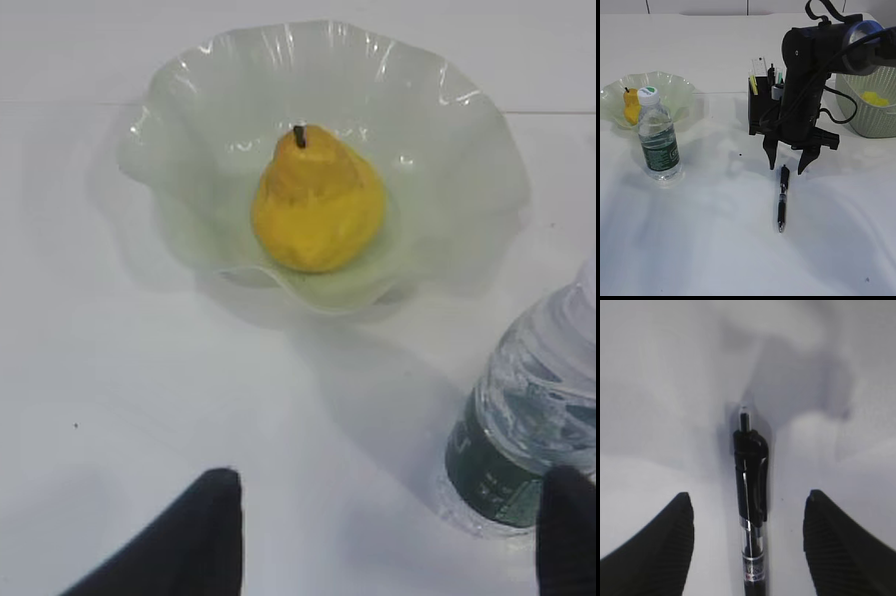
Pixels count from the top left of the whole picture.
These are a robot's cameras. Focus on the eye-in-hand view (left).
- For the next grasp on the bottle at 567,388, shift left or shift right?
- right
